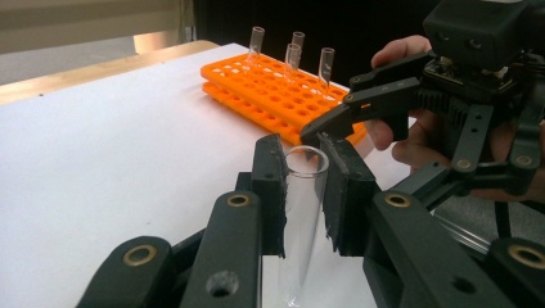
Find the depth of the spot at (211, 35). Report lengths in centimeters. Close to 144 cm.
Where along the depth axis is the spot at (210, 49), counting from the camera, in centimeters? About 65 cm from the camera.
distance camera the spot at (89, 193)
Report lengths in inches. It's roughly 10 in from the lens.
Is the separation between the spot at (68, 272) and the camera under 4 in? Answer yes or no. No
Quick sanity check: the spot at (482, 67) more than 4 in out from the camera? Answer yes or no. Yes
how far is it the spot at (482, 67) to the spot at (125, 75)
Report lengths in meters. 0.48 m
